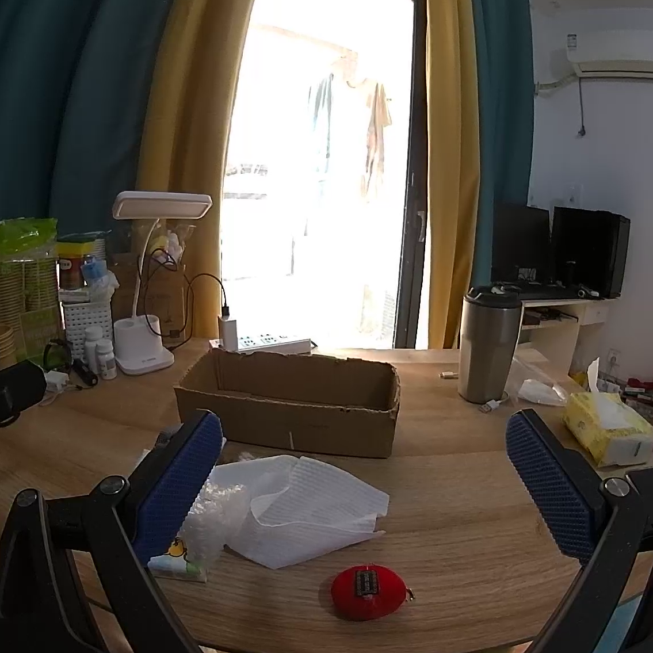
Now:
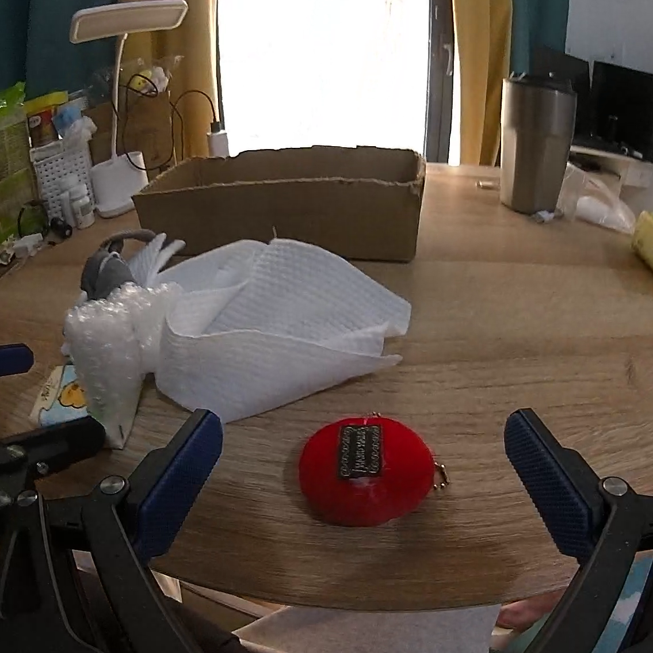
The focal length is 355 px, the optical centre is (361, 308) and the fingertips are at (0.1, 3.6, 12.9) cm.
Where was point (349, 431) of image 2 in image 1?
[359, 573]
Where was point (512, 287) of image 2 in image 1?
[459, 473]
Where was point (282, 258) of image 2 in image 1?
[309, 472]
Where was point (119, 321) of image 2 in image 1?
[218, 513]
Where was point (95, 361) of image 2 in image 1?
[204, 535]
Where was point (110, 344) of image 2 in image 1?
[213, 526]
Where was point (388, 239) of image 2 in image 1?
[371, 444]
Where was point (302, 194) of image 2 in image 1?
[312, 414]
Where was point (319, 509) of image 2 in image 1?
[341, 613]
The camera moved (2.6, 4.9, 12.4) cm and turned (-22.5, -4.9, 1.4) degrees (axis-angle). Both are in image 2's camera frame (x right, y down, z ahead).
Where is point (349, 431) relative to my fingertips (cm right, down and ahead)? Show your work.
Match in image 1: (359, 573)
Lens distortion: large, but it has little effect on this depth
With the camera's turn undone = (359, 573) rotated by (22.5, 4.9, -1.4) degrees = (391, 398)
Shift in x = 391 − 349 = 42 px
Pixels from centre = 391 − 361 = 30 px
Depth = (focal length × move right − pixels from centre × move ahead) / shift = (355 × 2.6 − 30 × 12.4) / 42 = (923 − 372) / 42 = 551 / 42 = 13.1 cm
Right of the camera ≈ -0.5 cm
Down from the camera ≈ 4.7 cm
From the fingertips = (right, down, depth) − fingertips = (-0.5, 4.7, 13.1) − (0.1, 3.6, 12.9) = (-0.6, 1.1, 0.2) cm
Between the fingers? maybe
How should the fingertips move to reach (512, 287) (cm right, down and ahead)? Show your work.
Match in image 1: (459, 473)
Lens distortion: too large to triangulate
Depth by eye ≈ 24.9 cm
Right of the camera ≈ 11.3 cm
Down from the camera ≈ -1.6 cm
From the fingertips = (right, down, depth) − fingertips = (11.3, -1.6, 24.9) − (0.1, 3.6, 12.9) = (11.2, -5.2, 12.0) cm
Between the fingers? no
